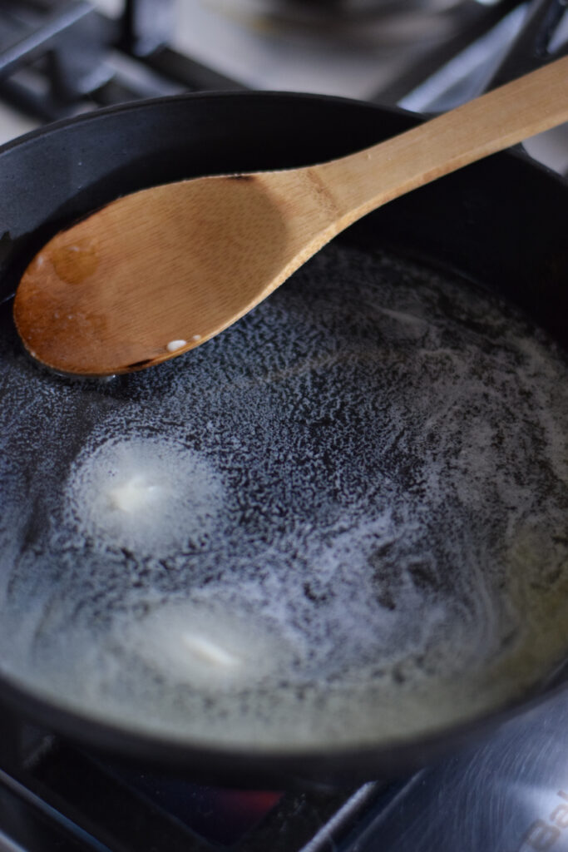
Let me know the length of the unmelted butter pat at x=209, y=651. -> Roughly 1.8 centimetres
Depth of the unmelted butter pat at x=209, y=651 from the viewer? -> Roughly 37.6 centimetres
